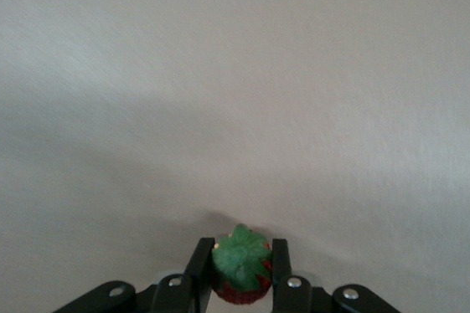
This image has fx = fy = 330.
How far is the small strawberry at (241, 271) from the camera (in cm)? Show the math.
Actual size ≈ 3.5 cm
Endpoints: (241, 224), (241, 304)
Size in pixels = 304 − 224 = 80 px
Depth = focal length × actual size ÷ size in pixels = 330 × 3.5 ÷ 80 = 14.4 cm
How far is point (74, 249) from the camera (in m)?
0.171
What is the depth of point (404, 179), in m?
0.174
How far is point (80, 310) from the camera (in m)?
0.099
